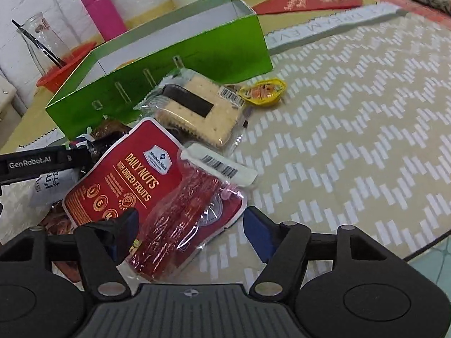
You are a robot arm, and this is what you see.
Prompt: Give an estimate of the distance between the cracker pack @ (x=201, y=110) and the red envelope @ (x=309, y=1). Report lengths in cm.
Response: Just about 37.2 centimetres.

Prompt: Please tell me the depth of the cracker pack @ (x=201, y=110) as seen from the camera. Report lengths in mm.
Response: The cracker pack @ (x=201, y=110) sits about 221 millimetres away.

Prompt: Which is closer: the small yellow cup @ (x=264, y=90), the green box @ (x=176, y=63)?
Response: Closer: the small yellow cup

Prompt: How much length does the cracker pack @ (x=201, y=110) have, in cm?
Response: 8.7 centimetres, roughly.

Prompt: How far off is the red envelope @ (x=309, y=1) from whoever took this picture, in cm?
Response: 41.1 centimetres or so.

